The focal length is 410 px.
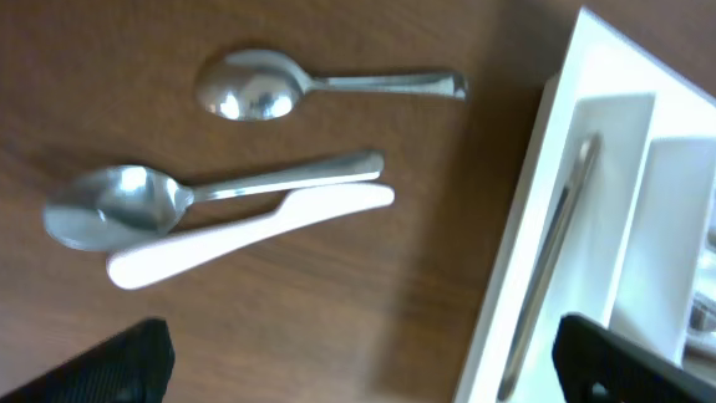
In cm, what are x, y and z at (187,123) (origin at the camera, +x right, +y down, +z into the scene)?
(-10.0, -4.6, 23.8)

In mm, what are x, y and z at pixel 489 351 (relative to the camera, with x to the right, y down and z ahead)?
(80, 90, 243)

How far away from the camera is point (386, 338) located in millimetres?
275

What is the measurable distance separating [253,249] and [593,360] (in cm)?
20.2

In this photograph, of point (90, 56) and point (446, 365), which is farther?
point (446, 365)

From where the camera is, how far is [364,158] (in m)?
0.27

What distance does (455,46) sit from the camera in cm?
30.2

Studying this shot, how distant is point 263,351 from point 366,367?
70mm

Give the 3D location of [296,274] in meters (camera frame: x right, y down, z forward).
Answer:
(-0.038, 0.046, 0.256)

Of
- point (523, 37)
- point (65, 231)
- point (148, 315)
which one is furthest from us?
point (523, 37)

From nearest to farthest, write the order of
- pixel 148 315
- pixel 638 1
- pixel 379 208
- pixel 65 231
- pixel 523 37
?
1. pixel 65 231
2. pixel 148 315
3. pixel 379 208
4. pixel 523 37
5. pixel 638 1

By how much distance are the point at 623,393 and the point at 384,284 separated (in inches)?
8.17

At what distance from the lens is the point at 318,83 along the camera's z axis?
0.26 meters

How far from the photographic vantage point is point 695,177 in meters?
0.33

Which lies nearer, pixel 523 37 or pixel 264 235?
pixel 264 235

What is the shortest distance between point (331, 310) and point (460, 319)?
0.320 ft

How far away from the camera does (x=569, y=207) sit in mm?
315

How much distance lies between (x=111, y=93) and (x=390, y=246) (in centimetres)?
19.1

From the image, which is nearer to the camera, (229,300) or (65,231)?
(65,231)

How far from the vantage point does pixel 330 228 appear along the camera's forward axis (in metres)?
0.27

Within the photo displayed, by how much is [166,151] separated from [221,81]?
5.2cm

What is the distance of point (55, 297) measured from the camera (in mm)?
214

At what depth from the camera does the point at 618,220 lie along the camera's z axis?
289 millimetres
